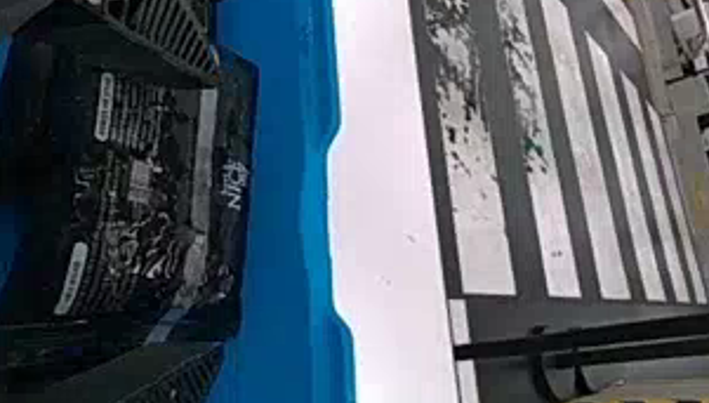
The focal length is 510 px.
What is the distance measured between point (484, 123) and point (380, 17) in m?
1.90

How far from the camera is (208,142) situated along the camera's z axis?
0.20m

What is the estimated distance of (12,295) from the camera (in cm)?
15.5

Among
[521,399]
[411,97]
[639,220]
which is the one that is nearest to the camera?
[411,97]

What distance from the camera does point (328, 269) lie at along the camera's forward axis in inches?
8.41

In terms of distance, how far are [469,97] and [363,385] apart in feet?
6.73

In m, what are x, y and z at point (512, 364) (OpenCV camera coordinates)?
(0.594, 0.613, 1.863)

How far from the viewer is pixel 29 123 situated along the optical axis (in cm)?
17.5

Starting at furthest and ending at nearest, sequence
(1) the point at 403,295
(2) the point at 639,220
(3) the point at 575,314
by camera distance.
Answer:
(2) the point at 639,220, (3) the point at 575,314, (1) the point at 403,295

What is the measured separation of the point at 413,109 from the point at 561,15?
144.52 inches

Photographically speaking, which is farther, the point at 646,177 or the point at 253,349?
the point at 646,177

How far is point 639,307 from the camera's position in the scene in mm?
3166

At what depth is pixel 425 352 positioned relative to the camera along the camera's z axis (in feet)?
1.14

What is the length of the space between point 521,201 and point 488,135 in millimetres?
349

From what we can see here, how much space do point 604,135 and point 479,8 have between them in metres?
1.64

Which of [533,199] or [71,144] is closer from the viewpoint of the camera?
[71,144]

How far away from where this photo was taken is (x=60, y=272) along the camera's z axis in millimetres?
156

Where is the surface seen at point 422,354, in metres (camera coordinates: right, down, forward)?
(0.047, 0.105, 0.346)

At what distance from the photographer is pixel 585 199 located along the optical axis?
2929mm

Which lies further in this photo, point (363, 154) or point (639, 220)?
point (639, 220)

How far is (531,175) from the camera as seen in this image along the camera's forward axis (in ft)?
8.06

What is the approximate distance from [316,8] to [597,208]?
10.480ft

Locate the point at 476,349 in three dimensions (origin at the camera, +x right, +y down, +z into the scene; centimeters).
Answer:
(36.0, 43.6, 146.3)
